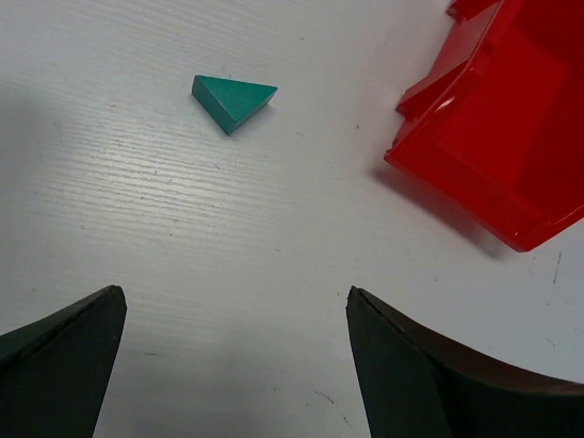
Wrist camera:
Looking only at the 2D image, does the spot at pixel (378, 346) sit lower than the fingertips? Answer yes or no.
Yes
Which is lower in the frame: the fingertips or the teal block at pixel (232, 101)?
The fingertips
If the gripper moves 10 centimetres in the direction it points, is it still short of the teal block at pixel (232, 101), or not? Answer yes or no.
Yes
